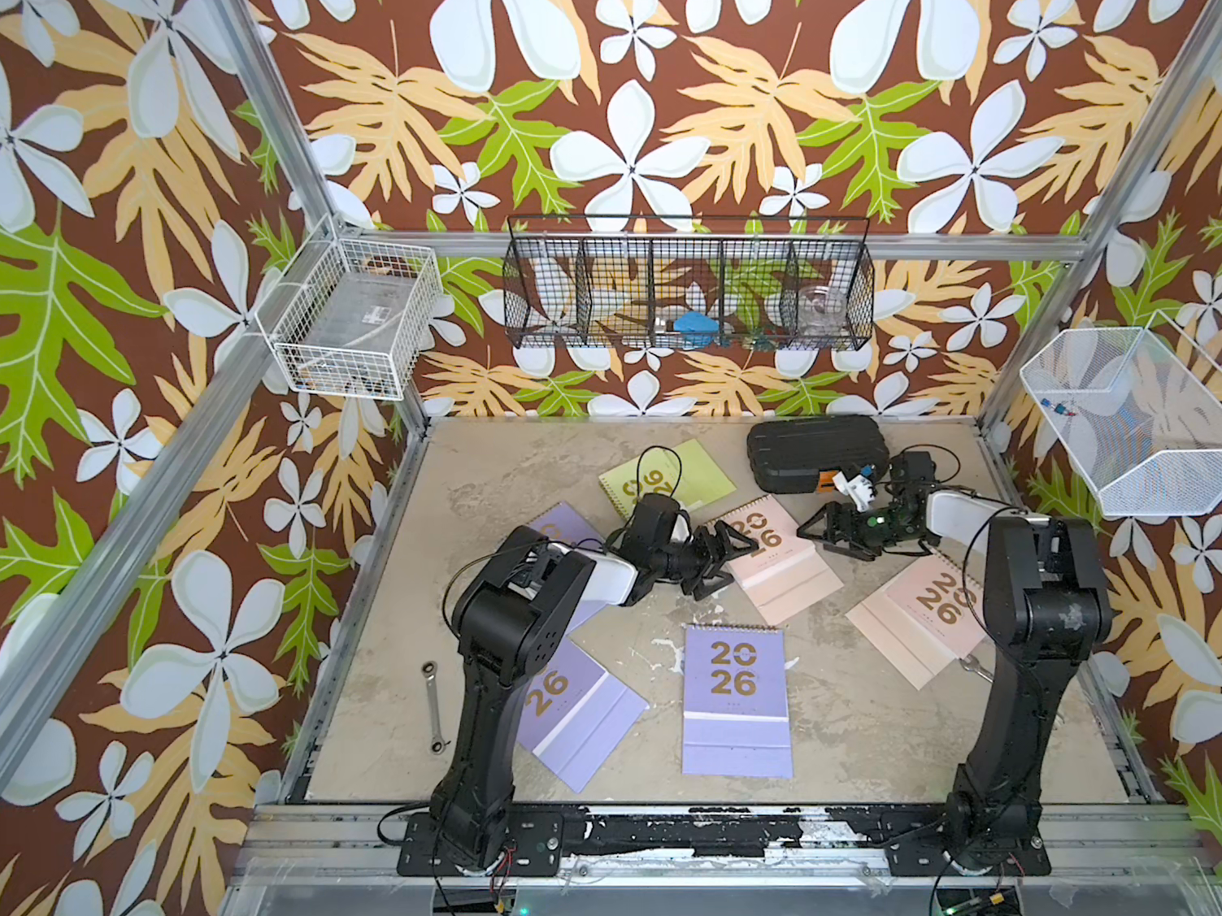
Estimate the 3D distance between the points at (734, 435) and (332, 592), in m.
0.769
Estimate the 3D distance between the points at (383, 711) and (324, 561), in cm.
25.6
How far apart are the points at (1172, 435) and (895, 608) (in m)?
0.444
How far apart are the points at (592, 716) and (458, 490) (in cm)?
50.8
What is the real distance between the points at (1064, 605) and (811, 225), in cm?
66.7
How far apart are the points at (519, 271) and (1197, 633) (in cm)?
108.1
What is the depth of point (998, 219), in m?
0.938
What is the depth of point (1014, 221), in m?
0.944
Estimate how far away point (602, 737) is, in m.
0.842
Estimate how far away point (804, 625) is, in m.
0.953
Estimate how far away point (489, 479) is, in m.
1.140
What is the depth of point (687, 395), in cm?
123.5
